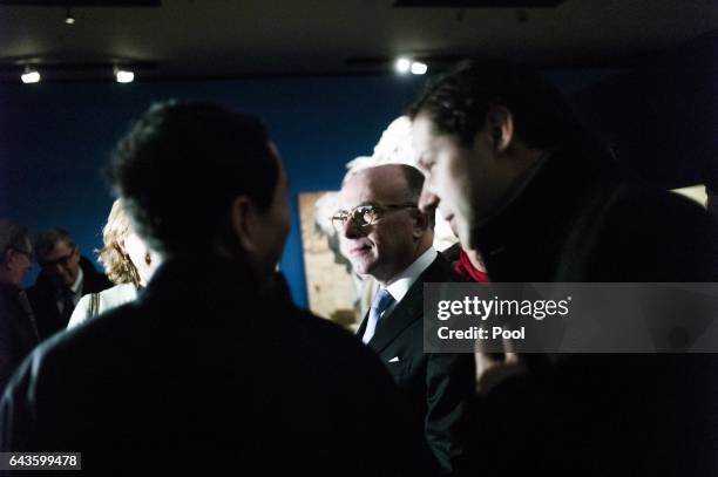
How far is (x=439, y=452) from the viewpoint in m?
1.61

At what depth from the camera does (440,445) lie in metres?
1.61

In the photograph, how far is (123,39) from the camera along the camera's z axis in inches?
190

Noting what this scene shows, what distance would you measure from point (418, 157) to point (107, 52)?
4.09m

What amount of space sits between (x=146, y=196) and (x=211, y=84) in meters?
4.81

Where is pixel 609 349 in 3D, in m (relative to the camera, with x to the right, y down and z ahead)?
(0.37, 0.16, 1.19)

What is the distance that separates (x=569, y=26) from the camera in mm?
5156

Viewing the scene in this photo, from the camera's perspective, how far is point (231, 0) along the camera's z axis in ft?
14.2

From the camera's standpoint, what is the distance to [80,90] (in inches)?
219

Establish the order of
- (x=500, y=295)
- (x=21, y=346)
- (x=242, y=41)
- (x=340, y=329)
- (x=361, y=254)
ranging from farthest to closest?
1. (x=242, y=41)
2. (x=21, y=346)
3. (x=361, y=254)
4. (x=500, y=295)
5. (x=340, y=329)

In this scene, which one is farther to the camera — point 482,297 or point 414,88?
point 414,88

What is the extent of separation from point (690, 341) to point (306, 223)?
4510mm

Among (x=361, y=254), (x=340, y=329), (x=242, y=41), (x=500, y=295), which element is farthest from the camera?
(x=242, y=41)

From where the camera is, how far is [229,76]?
575 centimetres

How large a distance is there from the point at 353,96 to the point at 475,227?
4591 mm

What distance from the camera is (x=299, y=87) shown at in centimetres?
584

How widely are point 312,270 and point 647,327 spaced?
4.47 meters

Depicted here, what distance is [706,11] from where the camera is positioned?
4902 mm

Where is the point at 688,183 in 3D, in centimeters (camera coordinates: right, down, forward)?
(196, -33, 488)

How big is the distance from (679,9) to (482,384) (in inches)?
169

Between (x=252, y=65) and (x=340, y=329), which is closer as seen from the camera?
(x=340, y=329)

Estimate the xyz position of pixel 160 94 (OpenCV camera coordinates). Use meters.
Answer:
(-1.36, -0.99, 5.61)
